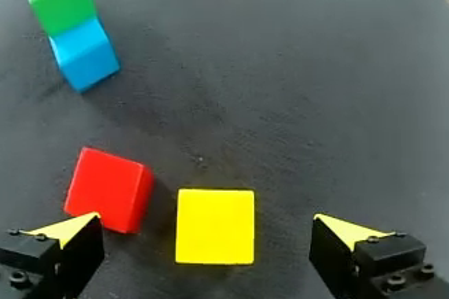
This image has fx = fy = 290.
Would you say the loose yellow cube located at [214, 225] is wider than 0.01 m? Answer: Yes
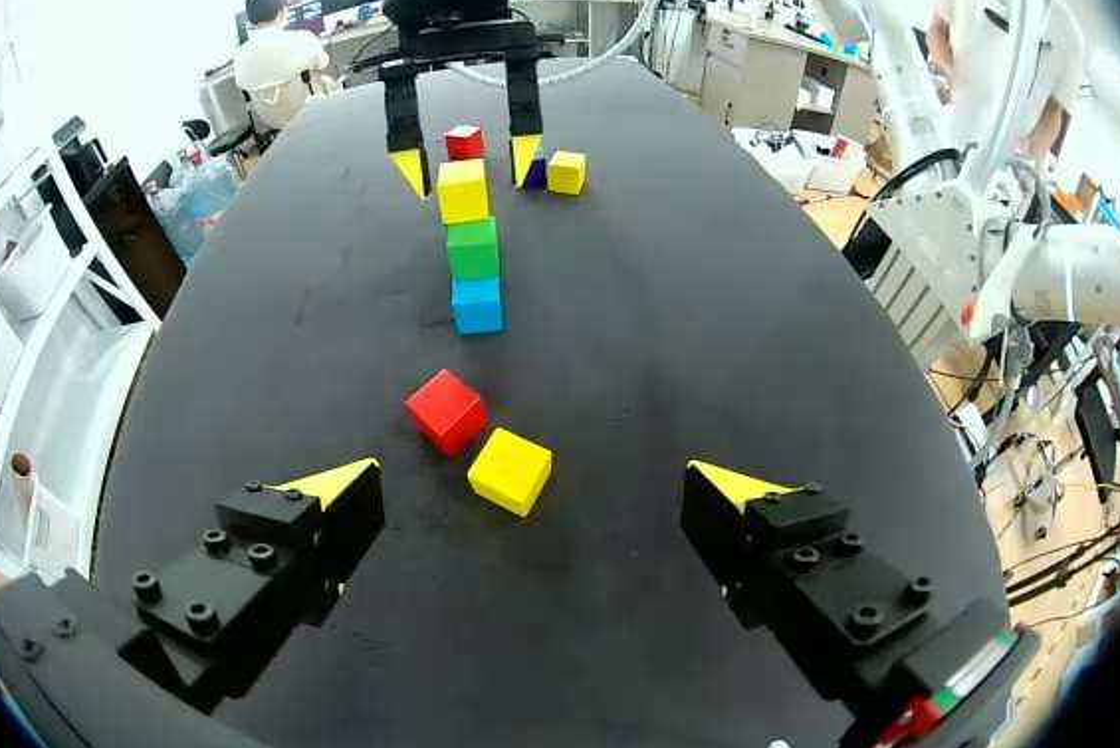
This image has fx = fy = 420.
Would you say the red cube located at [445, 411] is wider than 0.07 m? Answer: No
